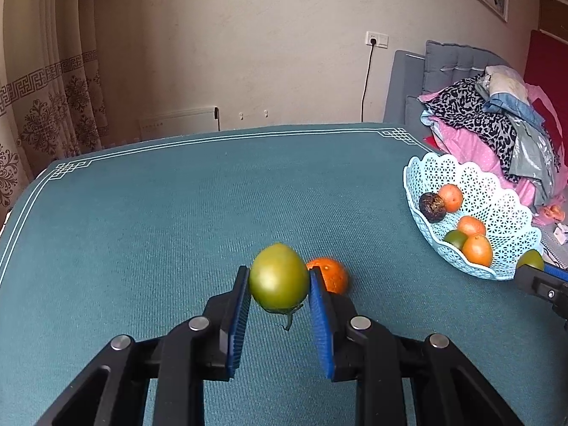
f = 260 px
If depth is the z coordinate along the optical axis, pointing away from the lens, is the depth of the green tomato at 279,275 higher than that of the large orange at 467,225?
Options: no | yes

no

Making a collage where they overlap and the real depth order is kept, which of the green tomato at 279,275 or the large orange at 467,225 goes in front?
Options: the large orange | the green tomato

the green tomato

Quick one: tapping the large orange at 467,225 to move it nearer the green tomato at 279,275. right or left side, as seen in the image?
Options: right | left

right

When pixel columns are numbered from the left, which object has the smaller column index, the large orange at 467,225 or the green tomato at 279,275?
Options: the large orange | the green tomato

the green tomato

